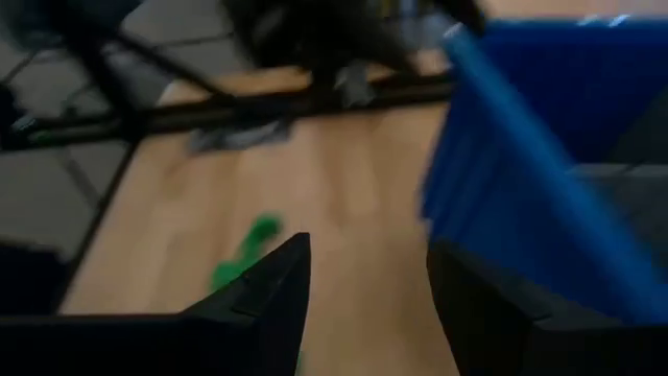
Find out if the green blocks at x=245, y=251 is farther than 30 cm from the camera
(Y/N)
Y
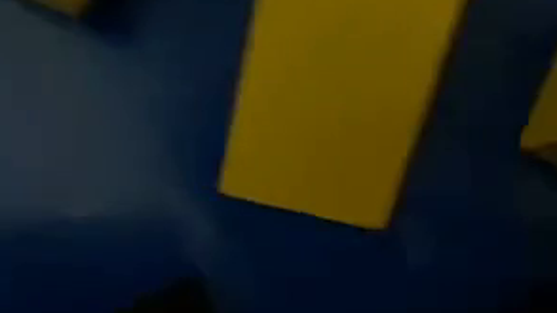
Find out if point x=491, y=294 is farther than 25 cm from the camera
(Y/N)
N
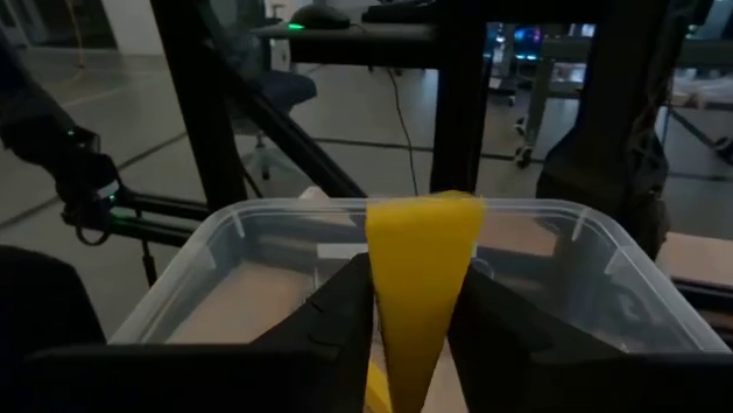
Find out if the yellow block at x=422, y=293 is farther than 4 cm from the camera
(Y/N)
Y
